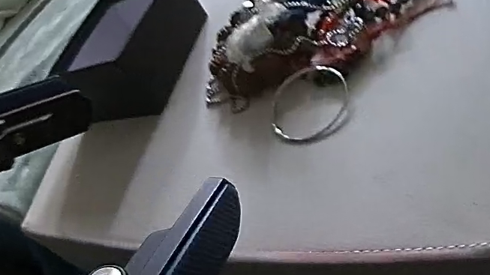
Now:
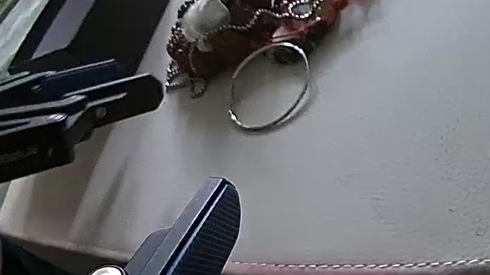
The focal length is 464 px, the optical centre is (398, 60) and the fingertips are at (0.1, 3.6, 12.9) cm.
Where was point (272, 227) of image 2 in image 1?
[315, 217]
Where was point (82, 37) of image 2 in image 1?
[128, 52]
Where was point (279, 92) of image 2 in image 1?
[319, 109]
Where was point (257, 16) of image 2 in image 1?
[297, 43]
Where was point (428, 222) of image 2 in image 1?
[454, 212]
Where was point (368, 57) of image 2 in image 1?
[398, 81]
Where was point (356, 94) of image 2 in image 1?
[388, 111]
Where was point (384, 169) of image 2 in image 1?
[415, 172]
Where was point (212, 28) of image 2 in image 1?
[257, 51]
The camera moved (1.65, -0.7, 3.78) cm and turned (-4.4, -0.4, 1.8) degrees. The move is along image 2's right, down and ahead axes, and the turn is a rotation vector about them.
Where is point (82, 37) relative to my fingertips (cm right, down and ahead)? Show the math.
Match in image 1: (128, 52)
Lens distortion: too large to triangulate
Depth ≈ 24.9 cm
Right of the camera ≈ -20.4 cm
Down from the camera ≈ -1.5 cm
From the fingertips = (right, down, depth) - fingertips = (-20.4, -1.5, 24.9) - (0.1, 3.6, 12.9) = (-20.5, -5.1, 12.0) cm
Between the fingers? no
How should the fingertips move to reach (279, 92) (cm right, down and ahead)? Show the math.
Match in image 1: (319, 109)
Lens distortion: small
Without the rotation = (319, 109) rotated by (4.4, 0.4, -1.8) degrees = (324, 76)
Disparity in x = 324 - 279 = 45 px
Pixels from centre = 324 - 398 = -74 px
Depth = (focal length × move right - pixels from centre × move ahead) / disparity = (464 × 1.65 - (-74) × 3.78) / 45 = (765.6 - (-279.72)) / 45 = 1045.32 / 45 = 23.2 cm
Right of the camera ≈ -6.2 cm
Down from the camera ≈ 1.7 cm
From the fingertips = (right, down, depth) - fingertips = (-6.2, 1.7, 23.2) - (0.1, 3.6, 12.9) = (-6.3, -1.9, 10.3) cm
Between the fingers? no
